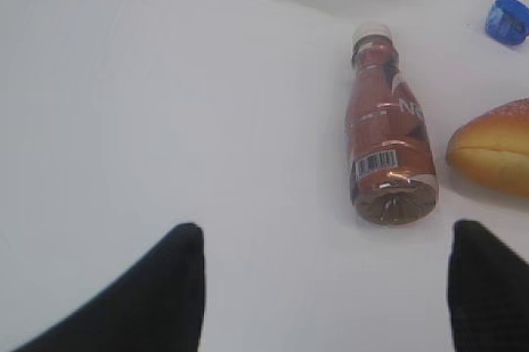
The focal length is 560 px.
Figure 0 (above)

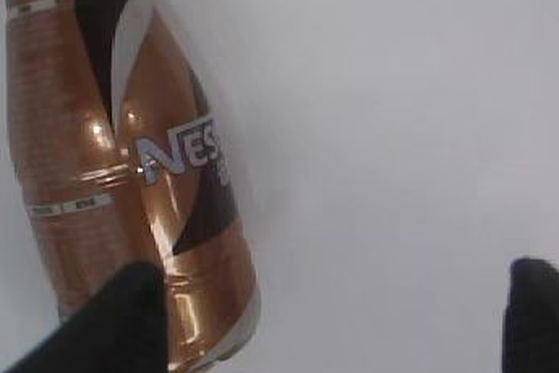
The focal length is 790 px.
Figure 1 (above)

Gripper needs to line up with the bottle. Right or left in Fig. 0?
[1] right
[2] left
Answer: 1
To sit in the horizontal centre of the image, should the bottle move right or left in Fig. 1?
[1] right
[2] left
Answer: 1
